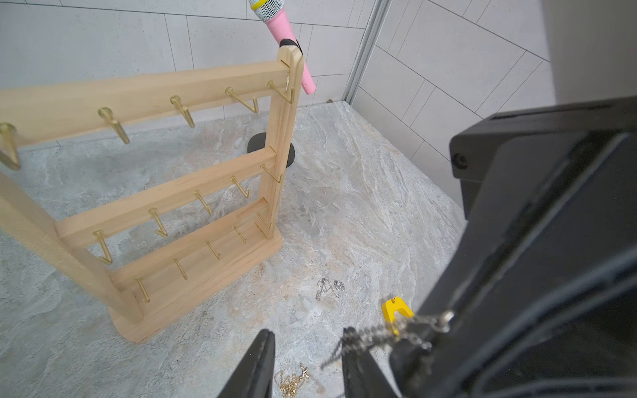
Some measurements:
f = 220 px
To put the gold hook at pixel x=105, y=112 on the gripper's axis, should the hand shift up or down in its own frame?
Up.
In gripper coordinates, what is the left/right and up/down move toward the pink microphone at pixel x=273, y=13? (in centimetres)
5.3 cm to the left, 18.1 cm up.
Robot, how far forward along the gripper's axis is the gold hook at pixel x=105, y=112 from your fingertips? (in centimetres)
7.4 cm.
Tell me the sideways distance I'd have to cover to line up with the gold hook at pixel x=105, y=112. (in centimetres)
11.6 cm to the left.
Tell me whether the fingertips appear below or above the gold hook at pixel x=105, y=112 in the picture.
Below.
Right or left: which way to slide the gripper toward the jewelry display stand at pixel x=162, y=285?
Left.
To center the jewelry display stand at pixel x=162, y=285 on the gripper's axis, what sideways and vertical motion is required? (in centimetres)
19.9 cm to the left, 13.5 cm down.
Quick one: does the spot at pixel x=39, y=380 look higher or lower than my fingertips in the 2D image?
Lower.
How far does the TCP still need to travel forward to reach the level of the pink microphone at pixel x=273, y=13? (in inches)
13.8 in.
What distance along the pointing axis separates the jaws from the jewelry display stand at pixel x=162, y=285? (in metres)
0.163 m.
